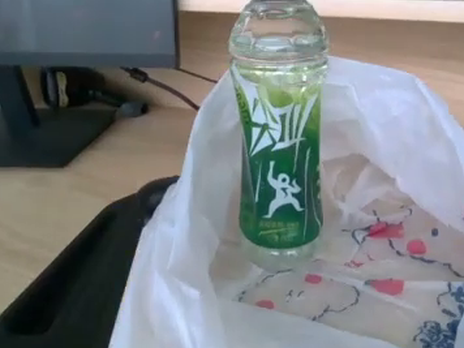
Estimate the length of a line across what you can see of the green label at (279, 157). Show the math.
Real size ≈ 5.6 cm
Endpoints: (242, 158), (318, 157)
Apparent size = √((318 - 242)² + (158 - 157)²) = 76 px
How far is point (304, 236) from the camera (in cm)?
34.0
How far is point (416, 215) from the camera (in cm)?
39.2
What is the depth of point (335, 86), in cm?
35.3
